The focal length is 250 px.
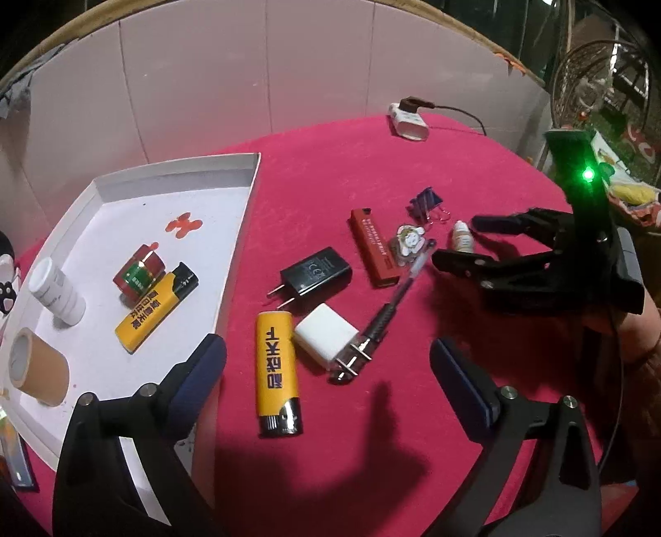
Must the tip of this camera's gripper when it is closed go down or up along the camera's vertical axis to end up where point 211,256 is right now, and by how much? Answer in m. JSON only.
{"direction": "up", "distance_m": 0.046}

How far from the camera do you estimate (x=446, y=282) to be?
19.0cm

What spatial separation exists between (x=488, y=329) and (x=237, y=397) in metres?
0.182

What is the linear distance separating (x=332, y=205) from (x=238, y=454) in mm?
220

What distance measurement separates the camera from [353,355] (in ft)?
0.470

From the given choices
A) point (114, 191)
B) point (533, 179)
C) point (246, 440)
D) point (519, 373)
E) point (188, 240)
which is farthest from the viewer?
point (533, 179)

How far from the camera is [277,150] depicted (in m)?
0.317

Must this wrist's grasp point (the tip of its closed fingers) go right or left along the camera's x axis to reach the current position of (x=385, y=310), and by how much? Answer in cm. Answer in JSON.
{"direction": "right", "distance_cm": 3.9}

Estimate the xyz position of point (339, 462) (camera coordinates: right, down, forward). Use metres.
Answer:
(0.007, 0.106, 0.112)

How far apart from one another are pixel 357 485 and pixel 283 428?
0.054 metres

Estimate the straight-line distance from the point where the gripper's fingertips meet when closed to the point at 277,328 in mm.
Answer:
36

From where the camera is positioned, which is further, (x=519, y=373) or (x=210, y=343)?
(x=519, y=373)

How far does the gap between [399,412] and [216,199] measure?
252 mm

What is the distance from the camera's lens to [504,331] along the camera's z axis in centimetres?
16.1

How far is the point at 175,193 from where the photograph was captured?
25.1cm

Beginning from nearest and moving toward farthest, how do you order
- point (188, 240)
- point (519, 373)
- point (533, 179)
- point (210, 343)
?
1. point (210, 343)
2. point (519, 373)
3. point (188, 240)
4. point (533, 179)

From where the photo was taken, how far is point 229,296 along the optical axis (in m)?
0.153

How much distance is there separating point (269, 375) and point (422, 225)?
0.189m

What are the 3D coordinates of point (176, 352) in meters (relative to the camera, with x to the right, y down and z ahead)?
(-0.101, 0.055, 0.143)

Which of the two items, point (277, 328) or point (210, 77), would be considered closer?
point (277, 328)

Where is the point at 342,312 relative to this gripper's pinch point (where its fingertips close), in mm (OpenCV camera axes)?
(10, -6, 41)

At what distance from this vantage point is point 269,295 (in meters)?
0.167

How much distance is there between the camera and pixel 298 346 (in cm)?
15.5

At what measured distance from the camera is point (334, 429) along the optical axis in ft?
0.409

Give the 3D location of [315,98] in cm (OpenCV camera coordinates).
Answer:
(-1.9, -27.8, 34.6)

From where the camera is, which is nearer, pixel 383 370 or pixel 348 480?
pixel 348 480

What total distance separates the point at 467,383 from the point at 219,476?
0.138 metres
